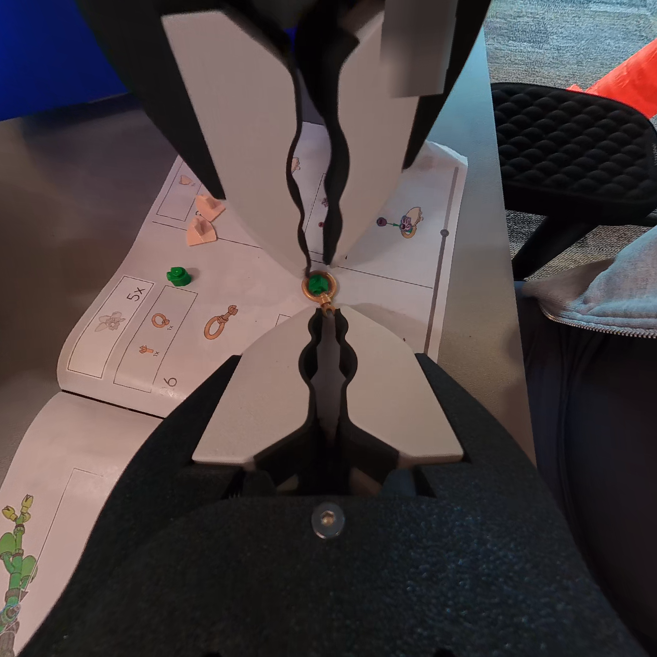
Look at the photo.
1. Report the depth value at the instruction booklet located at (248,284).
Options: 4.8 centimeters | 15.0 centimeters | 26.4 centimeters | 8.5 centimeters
15.0 centimeters
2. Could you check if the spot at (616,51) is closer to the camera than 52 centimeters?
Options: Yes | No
No
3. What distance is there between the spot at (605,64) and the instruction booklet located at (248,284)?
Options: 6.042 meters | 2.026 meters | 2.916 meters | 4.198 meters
2.026 meters
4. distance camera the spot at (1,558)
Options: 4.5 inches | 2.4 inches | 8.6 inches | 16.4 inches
4.5 inches
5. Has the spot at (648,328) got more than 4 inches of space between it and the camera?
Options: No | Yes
Yes
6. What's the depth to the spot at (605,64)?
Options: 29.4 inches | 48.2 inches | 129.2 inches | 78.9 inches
48.2 inches
